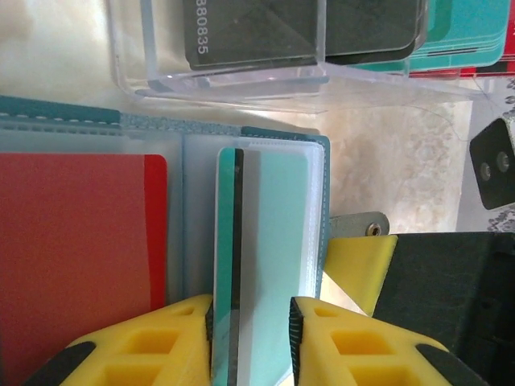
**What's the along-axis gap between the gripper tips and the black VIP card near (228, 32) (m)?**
0.016 m

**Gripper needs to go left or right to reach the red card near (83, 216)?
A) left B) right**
A

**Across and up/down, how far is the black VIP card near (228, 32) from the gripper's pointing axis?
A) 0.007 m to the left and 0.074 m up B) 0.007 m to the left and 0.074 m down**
A

